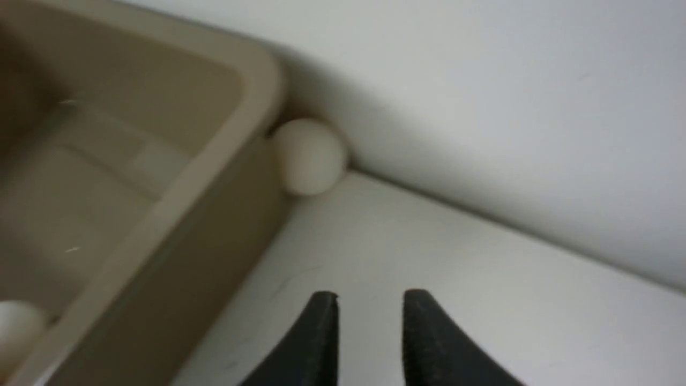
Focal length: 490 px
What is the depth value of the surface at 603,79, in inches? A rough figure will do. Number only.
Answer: 5
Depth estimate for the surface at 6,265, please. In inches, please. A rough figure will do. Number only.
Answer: 12
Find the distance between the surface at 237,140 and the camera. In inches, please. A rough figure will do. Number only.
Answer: 6
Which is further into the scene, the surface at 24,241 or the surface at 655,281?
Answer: surface at 24,241
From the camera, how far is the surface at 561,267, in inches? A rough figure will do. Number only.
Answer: 8
